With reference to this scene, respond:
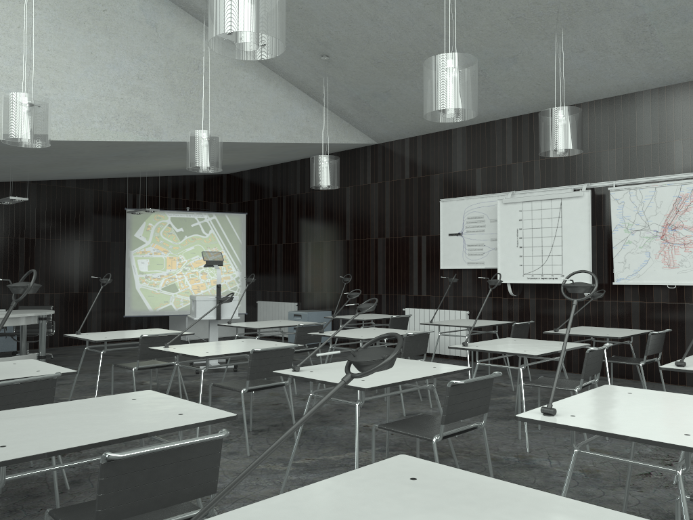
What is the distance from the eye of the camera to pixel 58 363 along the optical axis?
8.01m

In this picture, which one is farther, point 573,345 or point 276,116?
point 276,116

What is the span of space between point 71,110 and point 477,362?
4.67 meters

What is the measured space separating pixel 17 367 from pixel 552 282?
5740mm

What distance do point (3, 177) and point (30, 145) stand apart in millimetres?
4223

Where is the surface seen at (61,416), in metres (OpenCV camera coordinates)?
(-1.05, 0.58, 2.22)

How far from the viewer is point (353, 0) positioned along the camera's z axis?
631 centimetres

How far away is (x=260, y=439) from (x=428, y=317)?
464 centimetres

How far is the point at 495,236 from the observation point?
7919 mm

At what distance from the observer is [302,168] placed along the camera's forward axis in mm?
10683

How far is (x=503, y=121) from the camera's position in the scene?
7961mm

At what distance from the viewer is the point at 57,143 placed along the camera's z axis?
611 centimetres

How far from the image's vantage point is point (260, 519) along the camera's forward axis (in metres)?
1.30

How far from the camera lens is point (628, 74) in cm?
654

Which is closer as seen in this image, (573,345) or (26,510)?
(26,510)

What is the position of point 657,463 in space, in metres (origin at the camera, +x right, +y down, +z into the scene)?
(1.96, 1.28, 3.77)

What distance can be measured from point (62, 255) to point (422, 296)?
232 inches

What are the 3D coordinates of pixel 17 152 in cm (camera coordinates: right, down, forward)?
(-351, -115, 641)

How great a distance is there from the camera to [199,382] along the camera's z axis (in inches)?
260

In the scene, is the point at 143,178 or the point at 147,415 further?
the point at 143,178

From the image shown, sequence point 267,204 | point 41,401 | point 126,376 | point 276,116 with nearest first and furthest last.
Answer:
1. point 41,401
2. point 126,376
3. point 276,116
4. point 267,204

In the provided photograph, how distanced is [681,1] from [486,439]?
4.61m

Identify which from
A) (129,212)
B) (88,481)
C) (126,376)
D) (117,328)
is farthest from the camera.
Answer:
(117,328)
